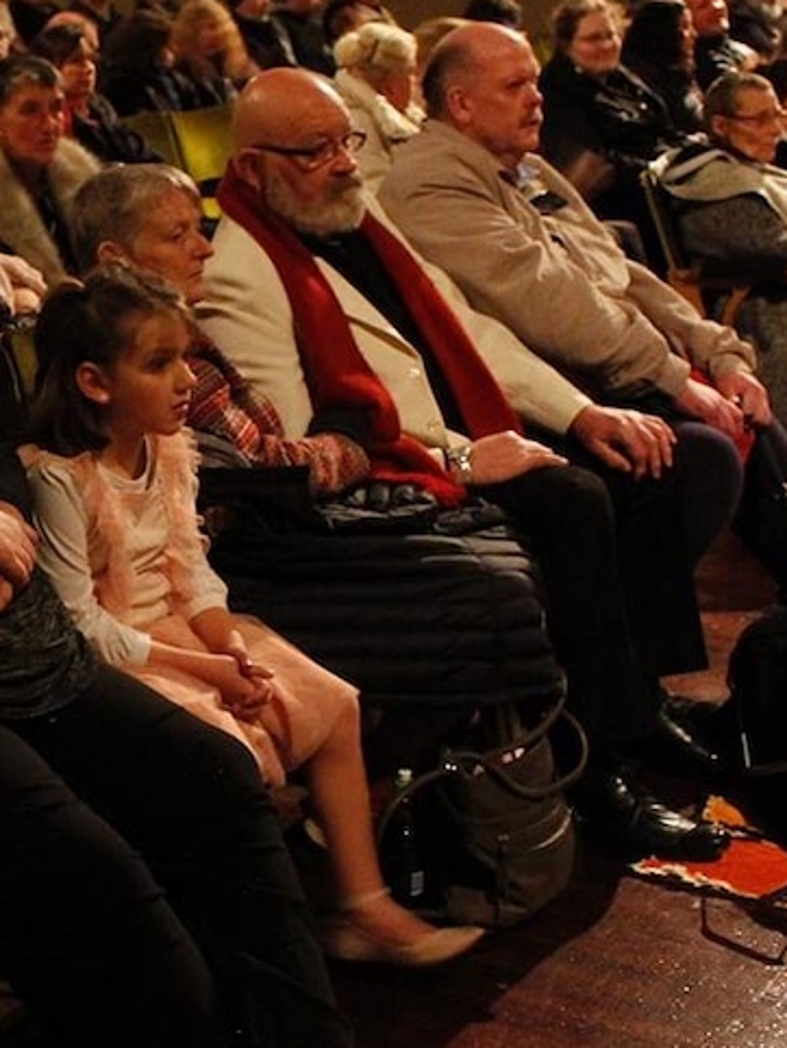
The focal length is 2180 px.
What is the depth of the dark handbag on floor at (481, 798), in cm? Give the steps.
Edge pixels: (499, 708), (499, 928)
Real size: about 29.9 cm
Size in pixels = 928 - 708 = 220 px
Depth = focal length * real size / size in pixels = 2180 * 29.9 / 220 = 296.3 cm
